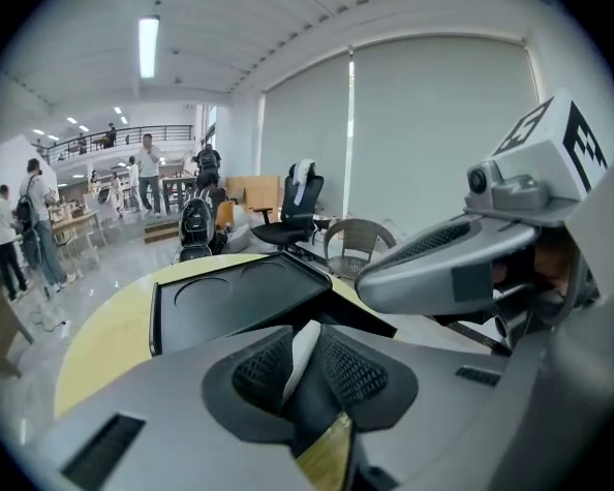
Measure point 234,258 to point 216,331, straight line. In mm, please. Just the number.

348

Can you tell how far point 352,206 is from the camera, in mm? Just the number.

1765

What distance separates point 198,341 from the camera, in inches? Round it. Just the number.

5

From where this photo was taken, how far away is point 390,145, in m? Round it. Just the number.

1.33

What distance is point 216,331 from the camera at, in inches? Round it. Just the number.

6

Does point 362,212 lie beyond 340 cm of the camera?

No.

